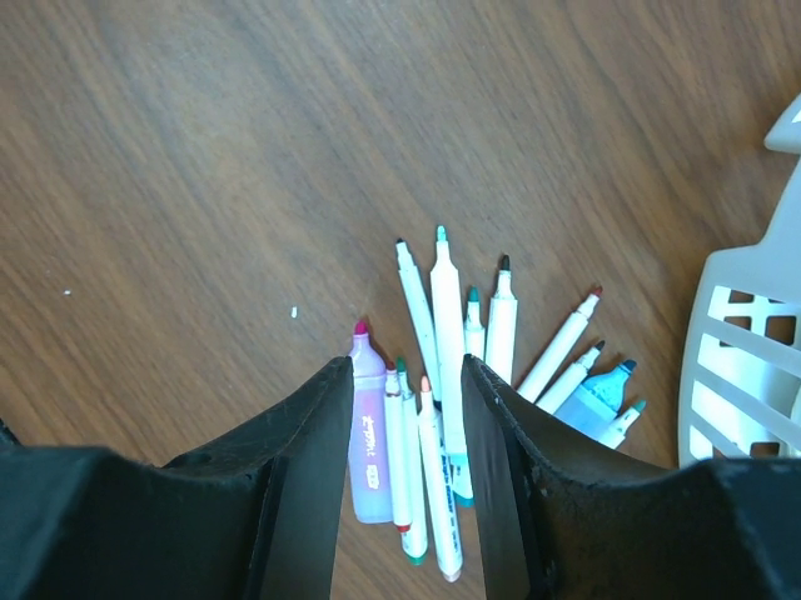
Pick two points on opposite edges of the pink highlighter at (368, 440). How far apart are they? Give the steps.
Actual span: about 10.3 cm
Edge pixels: (363, 321), (372, 522)
Span in the image = sqrt((372 - 363)^2 + (522 - 321)^2) = 201 px
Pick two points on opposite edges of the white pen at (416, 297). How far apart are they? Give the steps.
Actual span: about 7.4 cm
Edge pixels: (400, 238), (441, 389)
Span in the image = sqrt((441 - 400)^2 + (389 - 238)^2) = 156 px
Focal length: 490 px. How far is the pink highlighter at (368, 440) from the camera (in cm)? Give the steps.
Distance = focal length * actual span / span in the image = 490 * 10.3 / 201 = 25.1 cm
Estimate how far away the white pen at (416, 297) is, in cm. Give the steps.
Distance = focal length * actual span / span in the image = 490 * 7.4 / 156 = 23.2 cm
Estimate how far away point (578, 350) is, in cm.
24.4
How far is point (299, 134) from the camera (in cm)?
22.4
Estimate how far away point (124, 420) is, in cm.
25.0
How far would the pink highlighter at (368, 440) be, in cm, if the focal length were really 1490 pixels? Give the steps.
Distance = focal length * actual span / span in the image = 1490 * 10.3 / 201 = 76.4 cm
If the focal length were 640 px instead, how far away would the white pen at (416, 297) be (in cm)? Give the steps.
Distance = focal length * actual span / span in the image = 640 * 7.4 / 156 = 30.4 cm
